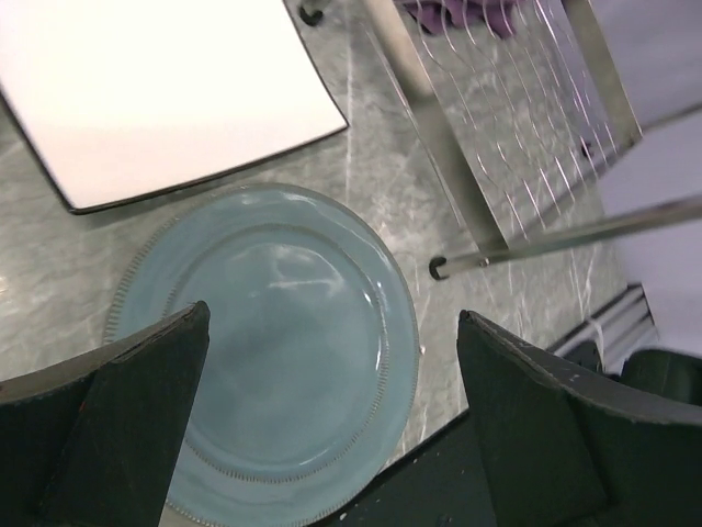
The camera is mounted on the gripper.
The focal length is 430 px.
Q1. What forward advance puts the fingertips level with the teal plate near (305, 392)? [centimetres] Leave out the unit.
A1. 4.1

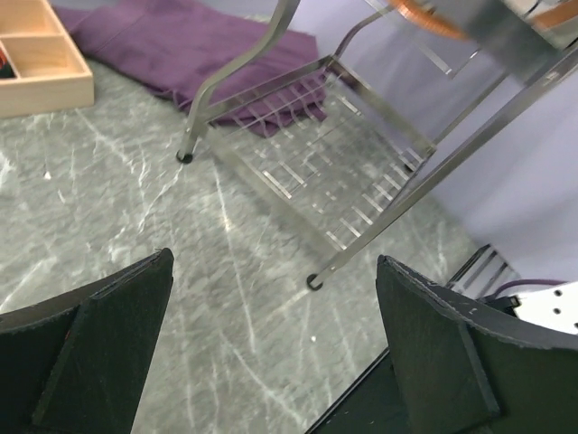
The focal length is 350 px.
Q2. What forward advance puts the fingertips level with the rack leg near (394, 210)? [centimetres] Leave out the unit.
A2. 14.5

